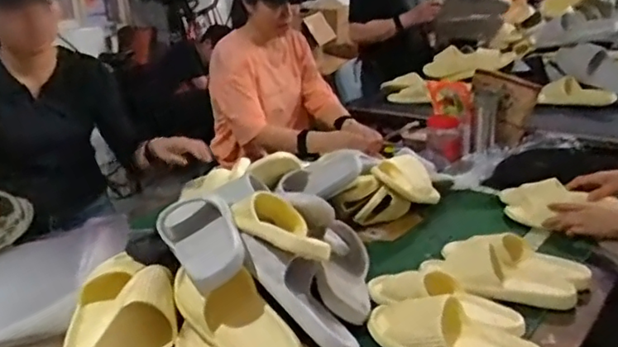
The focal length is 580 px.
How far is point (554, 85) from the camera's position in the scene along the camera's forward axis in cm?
222.5

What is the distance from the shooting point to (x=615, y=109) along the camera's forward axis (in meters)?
2.150

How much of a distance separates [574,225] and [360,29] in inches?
65.32

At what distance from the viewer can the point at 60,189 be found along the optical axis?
1564 millimetres

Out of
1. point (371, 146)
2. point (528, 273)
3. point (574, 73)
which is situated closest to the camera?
point (528, 273)

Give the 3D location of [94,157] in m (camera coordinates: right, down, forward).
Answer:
(-0.625, -0.047, 1.671)

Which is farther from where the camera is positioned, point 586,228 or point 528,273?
point 586,228

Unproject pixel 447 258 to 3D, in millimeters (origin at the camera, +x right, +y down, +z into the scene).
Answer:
(259, 159, 1093)

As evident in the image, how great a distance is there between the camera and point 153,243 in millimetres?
966

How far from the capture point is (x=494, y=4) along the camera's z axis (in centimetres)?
273.7

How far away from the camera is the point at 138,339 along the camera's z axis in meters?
0.799

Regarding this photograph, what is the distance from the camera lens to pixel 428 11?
234.7 cm

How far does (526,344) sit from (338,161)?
0.588m

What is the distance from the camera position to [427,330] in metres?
0.813

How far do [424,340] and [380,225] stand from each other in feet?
1.658

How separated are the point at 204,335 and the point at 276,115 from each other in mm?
1137

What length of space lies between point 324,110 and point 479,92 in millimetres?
524

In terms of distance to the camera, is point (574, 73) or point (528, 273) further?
point (574, 73)

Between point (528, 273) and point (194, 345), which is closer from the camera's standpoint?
point (194, 345)

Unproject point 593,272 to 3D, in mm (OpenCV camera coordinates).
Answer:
(531, 185, 1096)

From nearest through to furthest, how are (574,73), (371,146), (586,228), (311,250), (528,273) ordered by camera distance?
(311,250) → (528,273) → (586,228) → (371,146) → (574,73)

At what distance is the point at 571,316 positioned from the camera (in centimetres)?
98.4

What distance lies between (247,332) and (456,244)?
487 millimetres
